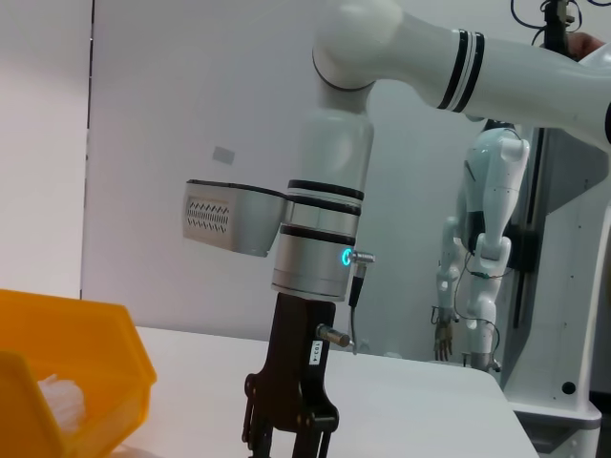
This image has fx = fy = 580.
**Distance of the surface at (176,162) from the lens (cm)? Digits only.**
82.5

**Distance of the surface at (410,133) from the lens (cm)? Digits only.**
248.2

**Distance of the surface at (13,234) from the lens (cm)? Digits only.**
68.2

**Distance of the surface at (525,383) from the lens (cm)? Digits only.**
192.4

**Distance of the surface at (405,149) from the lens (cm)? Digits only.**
249.1

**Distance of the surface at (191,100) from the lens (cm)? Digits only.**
81.6

